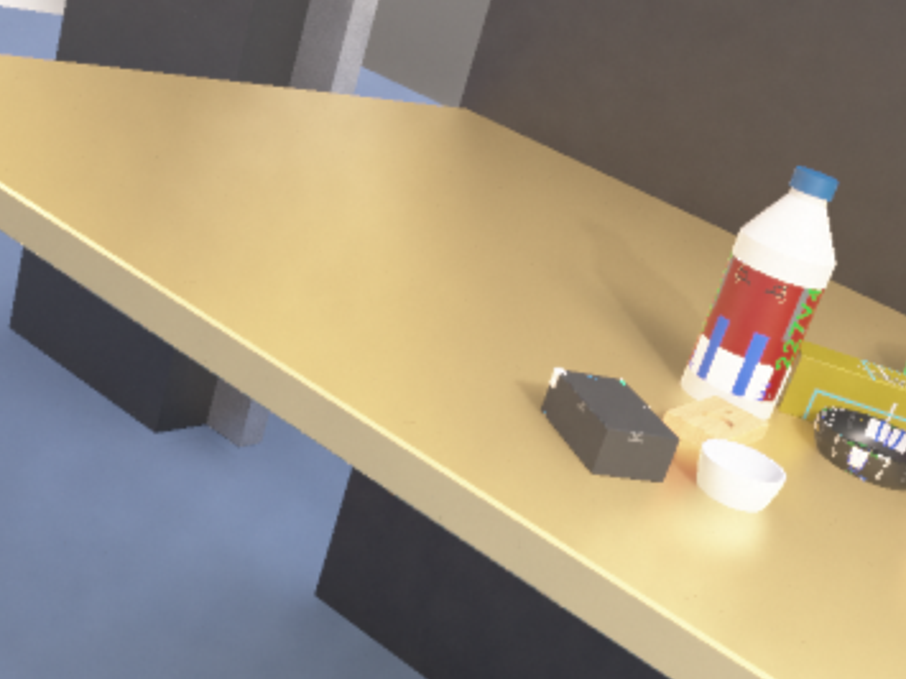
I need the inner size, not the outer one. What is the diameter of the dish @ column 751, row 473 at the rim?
1.9in.
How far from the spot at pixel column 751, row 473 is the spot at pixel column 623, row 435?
4.1in.
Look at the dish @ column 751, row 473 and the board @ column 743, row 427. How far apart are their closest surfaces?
1.1in.
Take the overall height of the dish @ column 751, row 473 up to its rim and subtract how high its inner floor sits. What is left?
0.6in.
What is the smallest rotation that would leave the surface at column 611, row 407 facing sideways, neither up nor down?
89°.
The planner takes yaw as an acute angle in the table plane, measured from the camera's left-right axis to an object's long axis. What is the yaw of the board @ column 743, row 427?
52°.
